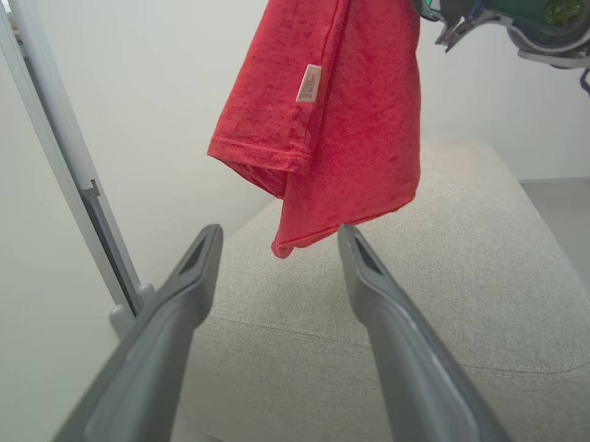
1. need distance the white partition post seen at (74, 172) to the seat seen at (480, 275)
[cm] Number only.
69.5
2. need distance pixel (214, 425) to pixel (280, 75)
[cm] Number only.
49.6
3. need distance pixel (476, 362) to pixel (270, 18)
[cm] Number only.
34.5
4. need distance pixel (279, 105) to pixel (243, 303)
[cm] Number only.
27.1
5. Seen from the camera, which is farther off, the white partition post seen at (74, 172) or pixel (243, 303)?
white partition post seen at (74, 172)
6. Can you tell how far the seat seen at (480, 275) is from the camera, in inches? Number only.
13.5
